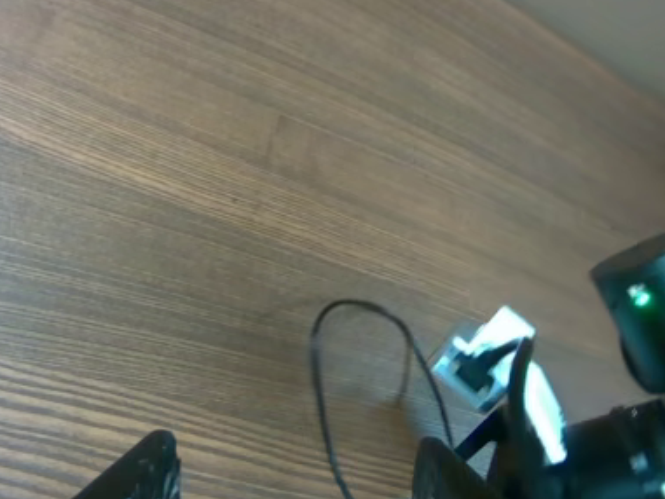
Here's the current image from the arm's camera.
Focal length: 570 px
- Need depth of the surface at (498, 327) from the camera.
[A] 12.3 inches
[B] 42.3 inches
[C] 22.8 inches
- [A]
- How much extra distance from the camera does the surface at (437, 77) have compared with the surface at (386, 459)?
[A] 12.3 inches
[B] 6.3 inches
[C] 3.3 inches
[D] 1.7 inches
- [B]
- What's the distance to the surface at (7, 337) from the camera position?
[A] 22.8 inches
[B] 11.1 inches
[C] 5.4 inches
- [B]
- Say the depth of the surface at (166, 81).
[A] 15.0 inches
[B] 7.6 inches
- [A]
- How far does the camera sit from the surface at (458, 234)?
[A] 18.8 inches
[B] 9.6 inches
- [A]
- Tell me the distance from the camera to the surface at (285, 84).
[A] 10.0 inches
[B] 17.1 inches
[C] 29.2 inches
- [B]
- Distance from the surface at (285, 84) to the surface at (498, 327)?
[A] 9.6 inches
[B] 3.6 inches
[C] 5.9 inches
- [A]
